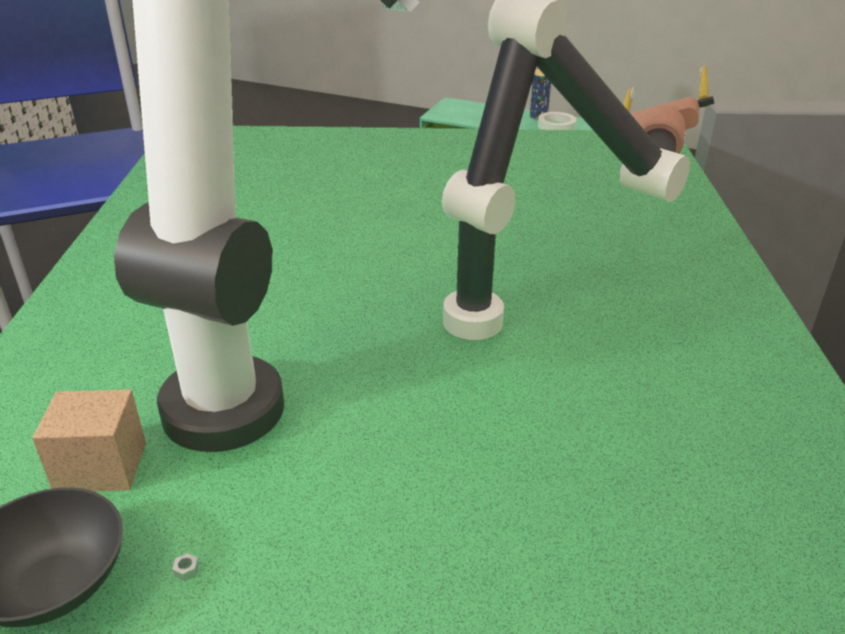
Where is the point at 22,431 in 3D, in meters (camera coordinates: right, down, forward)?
(-0.427, 0.122, 0.836)

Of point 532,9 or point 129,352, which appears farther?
point 129,352

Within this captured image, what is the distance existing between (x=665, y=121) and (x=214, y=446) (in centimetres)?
67.4

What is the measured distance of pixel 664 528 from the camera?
2.396 ft

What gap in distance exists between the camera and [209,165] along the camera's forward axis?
0.68m

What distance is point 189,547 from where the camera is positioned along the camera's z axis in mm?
711

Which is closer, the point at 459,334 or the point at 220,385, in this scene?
the point at 220,385

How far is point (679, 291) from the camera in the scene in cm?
106.8

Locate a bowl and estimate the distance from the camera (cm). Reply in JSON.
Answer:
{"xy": [55, 553], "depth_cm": 69.9}

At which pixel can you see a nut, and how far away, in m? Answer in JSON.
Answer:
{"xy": [184, 562], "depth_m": 0.691}

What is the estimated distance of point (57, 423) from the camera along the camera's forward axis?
2.416 feet

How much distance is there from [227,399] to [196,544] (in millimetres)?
154

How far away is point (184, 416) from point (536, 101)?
65.80 inches

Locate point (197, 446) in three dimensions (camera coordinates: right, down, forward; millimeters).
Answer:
(-231, 133, 802)

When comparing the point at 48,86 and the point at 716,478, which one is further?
the point at 48,86

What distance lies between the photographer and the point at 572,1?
3031 millimetres

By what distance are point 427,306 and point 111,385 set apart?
399 millimetres

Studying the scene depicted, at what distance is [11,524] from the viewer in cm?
69.5

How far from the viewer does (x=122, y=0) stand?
3.87 metres
